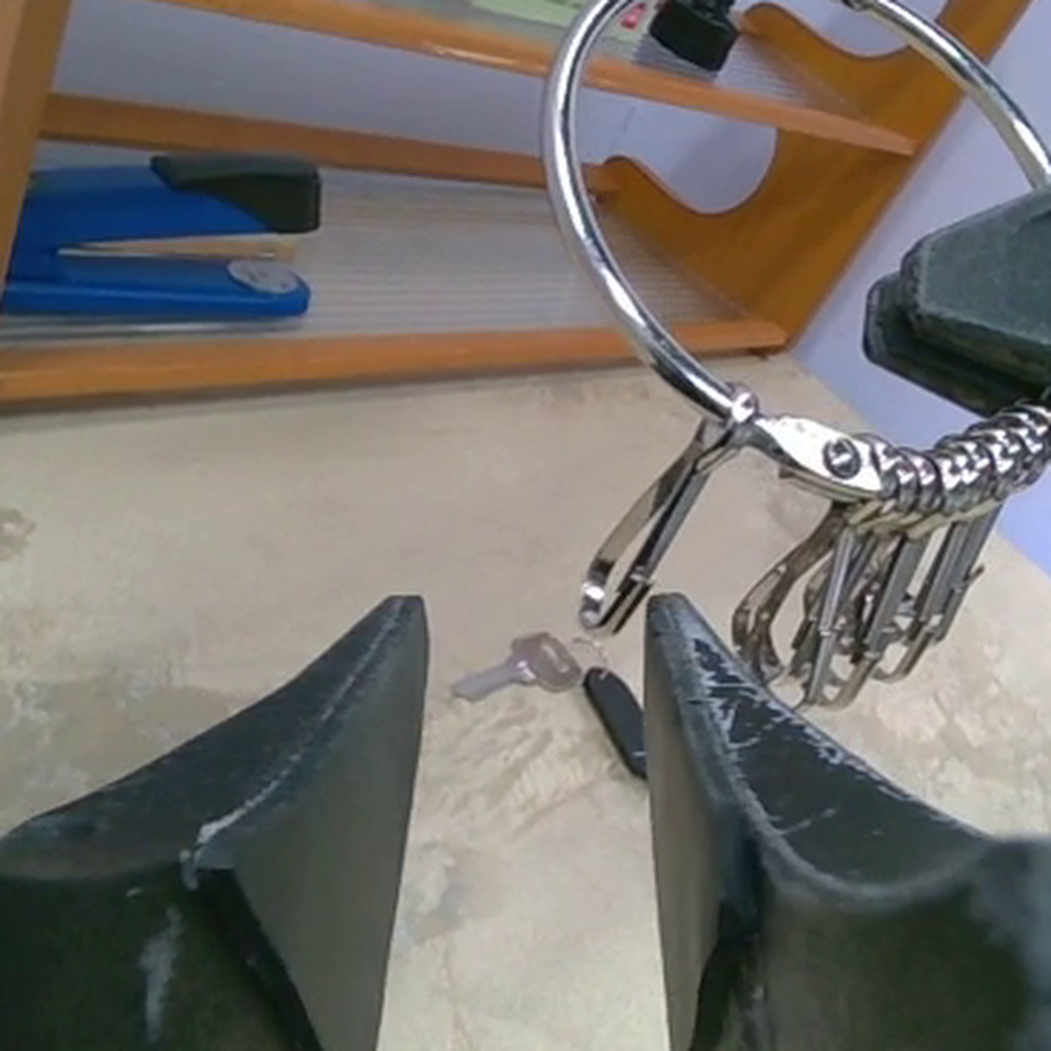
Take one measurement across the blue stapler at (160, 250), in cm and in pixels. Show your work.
True span ≈ 6.1 cm
Endpoints: (160, 158), (160, 320)
Span in pixels = 320 - 158 = 162 px
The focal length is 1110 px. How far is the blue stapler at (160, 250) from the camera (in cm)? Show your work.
Distance from the camera = focal length * true span / span in pixels = 1110 * 6.1 / 162 = 41.8 cm
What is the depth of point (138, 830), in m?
0.07
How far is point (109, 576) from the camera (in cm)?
33.1
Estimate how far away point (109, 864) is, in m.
0.07
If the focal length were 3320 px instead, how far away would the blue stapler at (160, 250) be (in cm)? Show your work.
Distance from the camera = focal length * true span / span in pixels = 3320 * 6.1 / 162 = 125.0 cm
